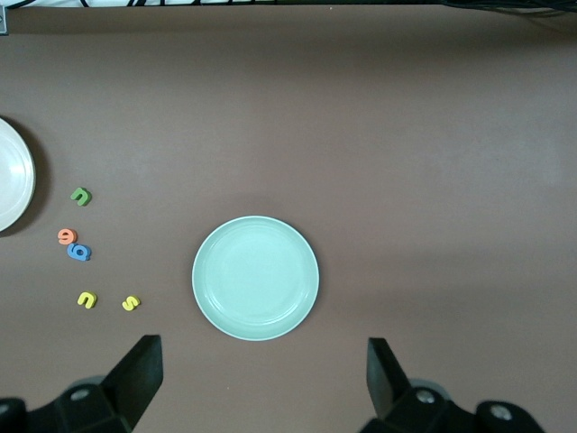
Prompt: What is the depth value of the green plate at (255, 278)?
Response: Looks like 56.7 cm.

Prompt: What's the distance from my viewpoint to the spot at pixel (243, 21)?
Response: Its depth is about 54.7 cm.

Prompt: depth from camera for the spot at pixel (464, 115)
Response: Around 55.7 cm.

Prompt: Distance from the green plate at (255, 278) to the spot at pixel (243, 21)?
Response: Estimated: 40.9 cm.

Prompt: distance from camera to the spot at pixel (71, 89)?
Response: Maybe 55.2 cm.

Prompt: Compute the norm of the vector from the spot at pixel (67, 356) to the spot at pixel (529, 244).
Response: They're about 79.5 cm apart.

Prompt: how far away is the spot at pixel (529, 244) from the camera in this shot
Response: Its depth is about 57.0 cm.

Prompt: Please tell me the depth of the spot at pixel (230, 344) as seen from the camera.
Response: That's 58.0 cm.

